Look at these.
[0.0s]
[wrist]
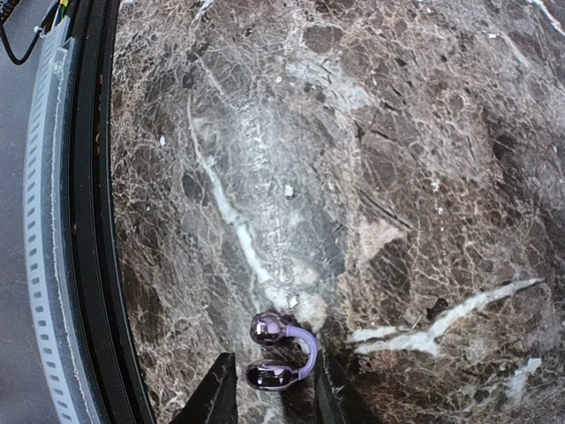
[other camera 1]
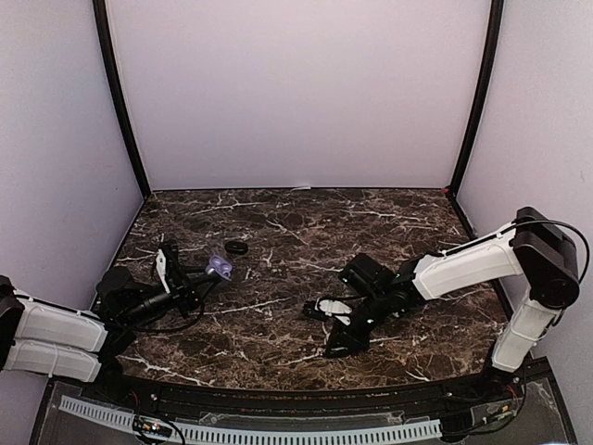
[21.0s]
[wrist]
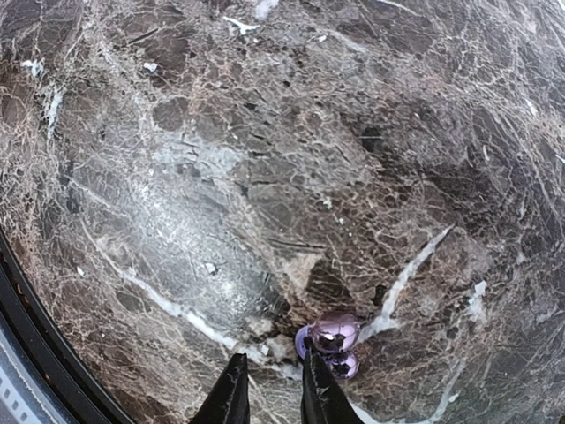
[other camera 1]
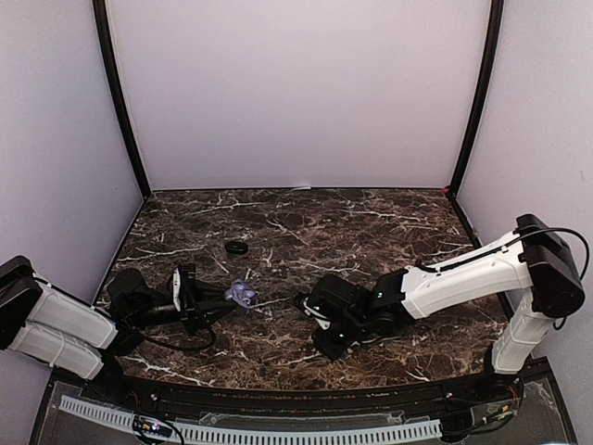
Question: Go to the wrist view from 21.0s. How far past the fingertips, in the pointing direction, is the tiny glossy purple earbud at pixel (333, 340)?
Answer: 0.008 meters.

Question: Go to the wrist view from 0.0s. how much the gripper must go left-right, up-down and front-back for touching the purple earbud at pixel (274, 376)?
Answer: Left: 0.000 meters, down: 0.003 meters and back: 0.003 meters.

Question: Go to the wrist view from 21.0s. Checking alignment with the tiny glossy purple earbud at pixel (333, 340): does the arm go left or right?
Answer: Right.

